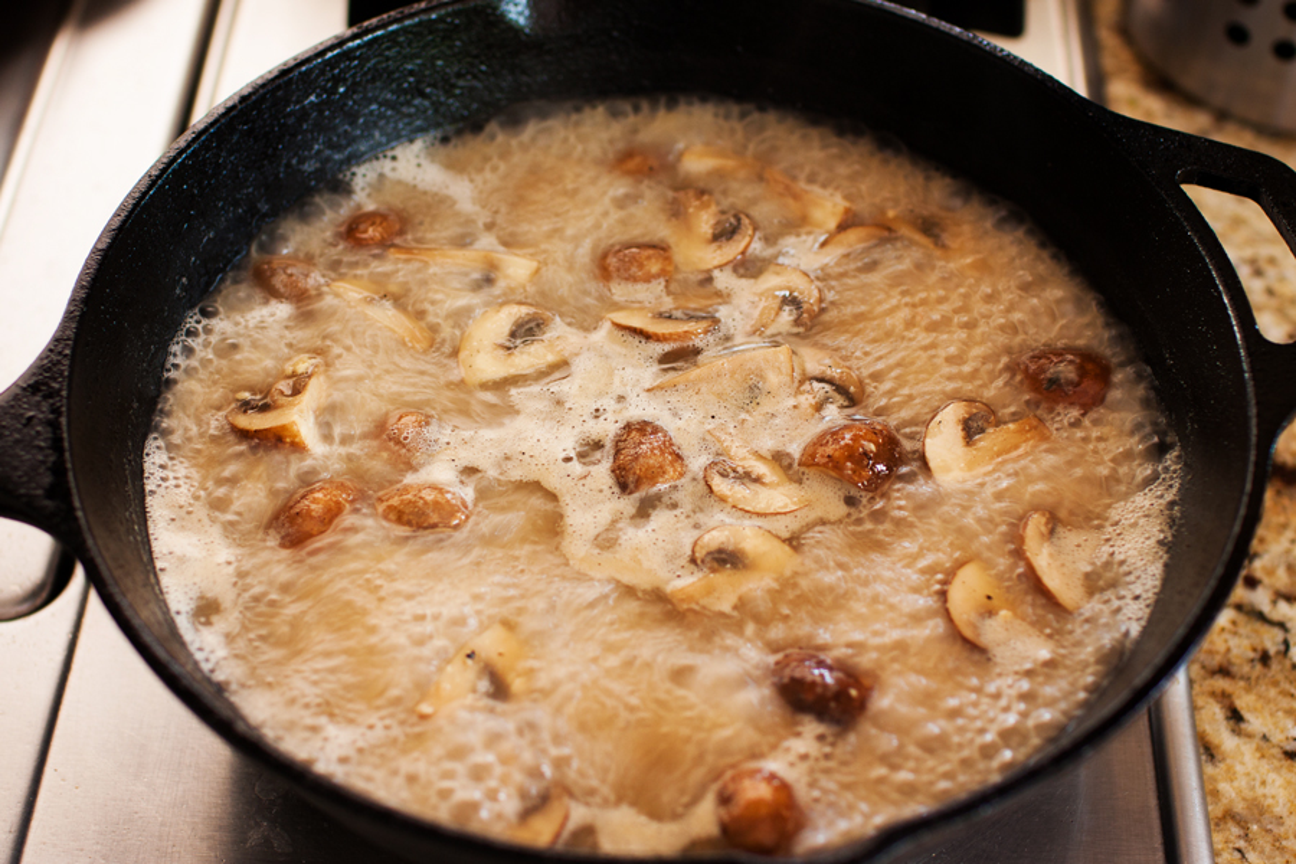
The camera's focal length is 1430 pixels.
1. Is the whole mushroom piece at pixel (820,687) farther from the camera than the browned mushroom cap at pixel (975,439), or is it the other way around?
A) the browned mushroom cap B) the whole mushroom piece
A) the browned mushroom cap
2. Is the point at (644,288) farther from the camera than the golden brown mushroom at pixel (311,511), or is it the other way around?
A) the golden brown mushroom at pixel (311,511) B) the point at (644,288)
B) the point at (644,288)
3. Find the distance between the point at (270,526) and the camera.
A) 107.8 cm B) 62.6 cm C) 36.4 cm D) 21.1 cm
C) 36.4 cm
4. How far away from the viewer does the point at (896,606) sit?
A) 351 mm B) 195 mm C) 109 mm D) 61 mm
A) 351 mm
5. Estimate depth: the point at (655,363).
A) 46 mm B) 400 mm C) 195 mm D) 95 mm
B) 400 mm
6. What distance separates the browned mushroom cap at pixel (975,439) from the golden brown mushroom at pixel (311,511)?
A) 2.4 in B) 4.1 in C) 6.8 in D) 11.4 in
C) 6.8 in
